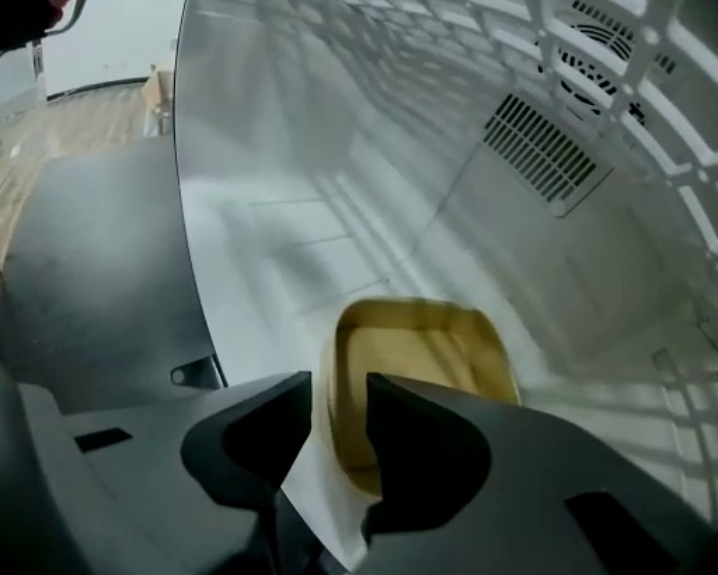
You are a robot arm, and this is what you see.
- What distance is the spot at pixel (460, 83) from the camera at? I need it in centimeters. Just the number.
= 12.7
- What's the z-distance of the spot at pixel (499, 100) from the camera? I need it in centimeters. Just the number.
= 11.4
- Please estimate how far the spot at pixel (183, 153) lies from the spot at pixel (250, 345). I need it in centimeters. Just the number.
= 19.5
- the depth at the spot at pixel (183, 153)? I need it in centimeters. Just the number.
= 14.3
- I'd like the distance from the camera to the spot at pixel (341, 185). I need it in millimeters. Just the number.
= 262
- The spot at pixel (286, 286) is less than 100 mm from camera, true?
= no
